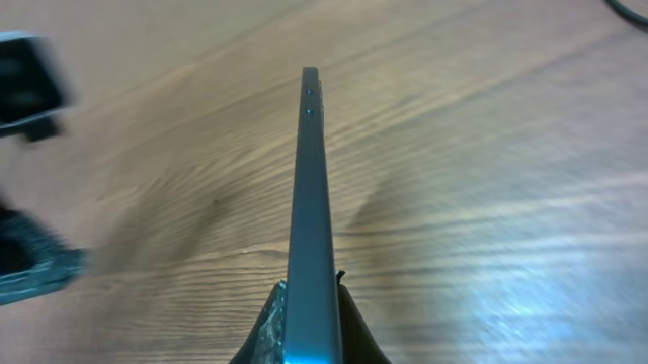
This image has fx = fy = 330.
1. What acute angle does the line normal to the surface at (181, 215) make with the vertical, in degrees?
0 degrees.
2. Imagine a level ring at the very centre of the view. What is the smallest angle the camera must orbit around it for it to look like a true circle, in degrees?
41 degrees.
